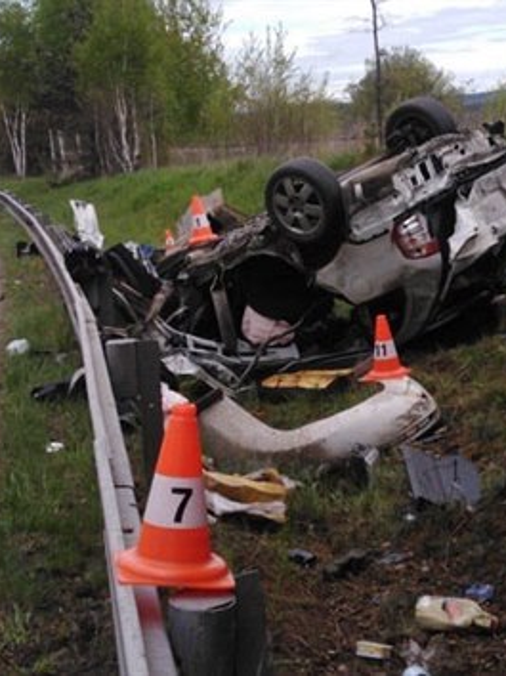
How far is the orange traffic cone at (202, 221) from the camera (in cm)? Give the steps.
Edges: (193, 196), (212, 243)
Actual span ~ 37.1 cm
Span in pixels = sqrt((212 - 193)**2 + (243 - 196)**2) = 51 px
Focal length ~ 1170 px
Depth = focal length * actual span / span in pixels = 1170 * 37.1 / 51 = 851.1 cm
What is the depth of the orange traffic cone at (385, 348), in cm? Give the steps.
Edges: (387, 315), (372, 382)
Actual span ~ 34.7 cm
Span in pixels = sqrt((387 - 372)**2 + (382 - 315)**2) = 69 px
Depth = focal length * actual span / span in pixels = 1170 * 34.7 / 69 = 588.4 cm
